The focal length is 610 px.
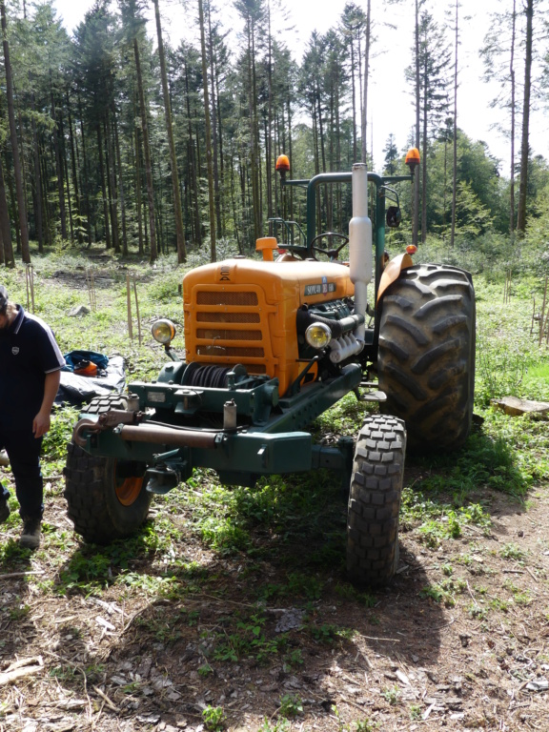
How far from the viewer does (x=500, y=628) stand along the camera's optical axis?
324cm

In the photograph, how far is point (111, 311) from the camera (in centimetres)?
1427

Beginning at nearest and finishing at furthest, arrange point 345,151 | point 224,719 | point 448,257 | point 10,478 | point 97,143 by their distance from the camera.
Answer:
point 224,719 → point 10,478 → point 448,257 → point 97,143 → point 345,151

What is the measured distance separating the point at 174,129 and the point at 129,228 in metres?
12.4

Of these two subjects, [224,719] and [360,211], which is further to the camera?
[360,211]

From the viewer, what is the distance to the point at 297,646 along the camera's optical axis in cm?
306

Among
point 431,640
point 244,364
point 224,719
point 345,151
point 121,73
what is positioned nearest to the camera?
point 224,719

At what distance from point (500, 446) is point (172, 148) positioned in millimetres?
20303

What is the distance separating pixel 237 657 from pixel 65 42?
40276mm

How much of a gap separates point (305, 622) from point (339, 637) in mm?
214

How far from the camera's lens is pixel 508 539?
13.8 feet

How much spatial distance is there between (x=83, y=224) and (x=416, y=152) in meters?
46.5

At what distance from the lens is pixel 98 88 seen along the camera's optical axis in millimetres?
36125

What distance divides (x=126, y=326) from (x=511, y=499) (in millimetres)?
9296

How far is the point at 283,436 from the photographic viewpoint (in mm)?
3246

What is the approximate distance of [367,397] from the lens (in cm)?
438

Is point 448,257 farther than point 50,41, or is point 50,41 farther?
point 50,41

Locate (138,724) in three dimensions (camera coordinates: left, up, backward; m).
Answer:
(0.58, -1.52, -2.58)

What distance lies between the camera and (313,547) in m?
4.11

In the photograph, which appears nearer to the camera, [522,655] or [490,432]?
[522,655]

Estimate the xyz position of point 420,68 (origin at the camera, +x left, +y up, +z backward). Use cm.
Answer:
(-808, 1646, -3366)

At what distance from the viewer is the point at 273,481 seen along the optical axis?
520 centimetres

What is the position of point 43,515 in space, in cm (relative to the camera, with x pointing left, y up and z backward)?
(175, -113, -461)
